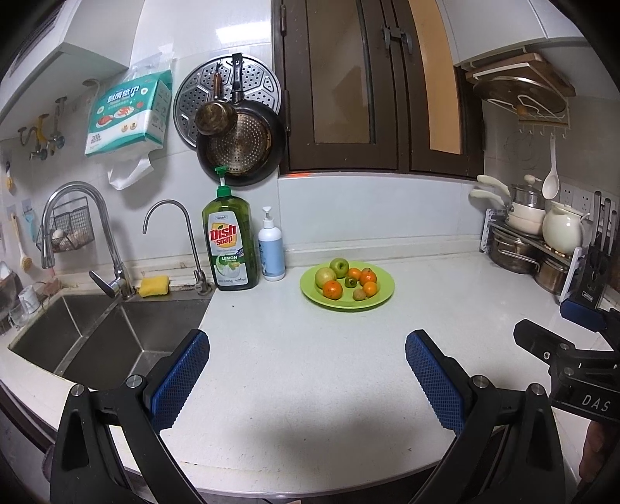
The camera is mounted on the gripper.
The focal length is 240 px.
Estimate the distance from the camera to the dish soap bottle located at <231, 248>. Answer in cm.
51.9 centimeters.
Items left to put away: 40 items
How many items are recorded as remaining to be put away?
There are 40 items remaining to be put away.
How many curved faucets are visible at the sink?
Two faucets
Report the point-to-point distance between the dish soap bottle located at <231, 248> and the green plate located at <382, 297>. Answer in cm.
34.7 centimeters.
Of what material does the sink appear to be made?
Stainless steel
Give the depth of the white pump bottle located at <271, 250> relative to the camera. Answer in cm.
56.8 centimeters.
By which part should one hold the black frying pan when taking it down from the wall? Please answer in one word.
Handle
